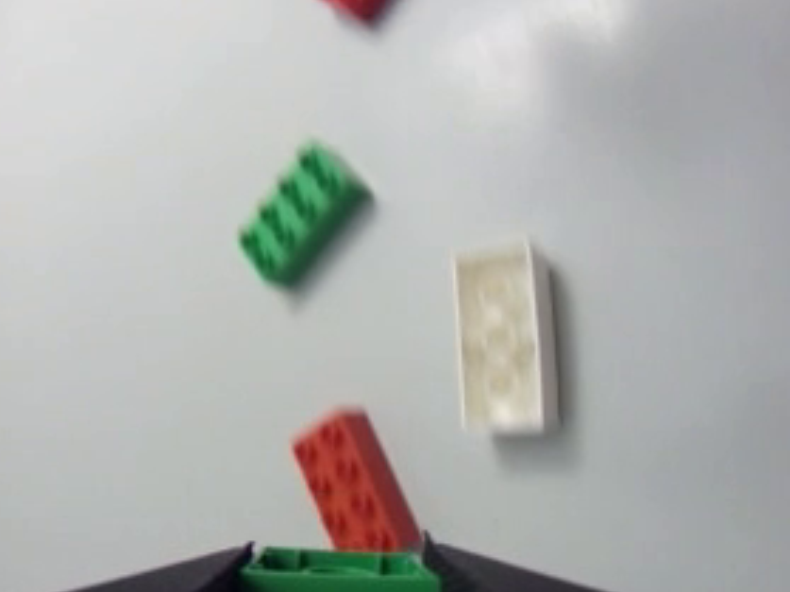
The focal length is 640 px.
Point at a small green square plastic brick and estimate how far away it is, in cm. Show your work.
Pixel: (321, 194)
Opposite edges: (256, 268), (342, 163)
Size in pixels = √((342 − 256)² + (268 − 163)²) = 136 px
True size ≈ 6.3 cm
Depth = focal length × true size / size in pixels = 640 × 6.3 / 136 = 29.6 cm
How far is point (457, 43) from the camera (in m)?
0.25
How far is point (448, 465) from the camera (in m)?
0.26
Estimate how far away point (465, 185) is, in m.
0.25
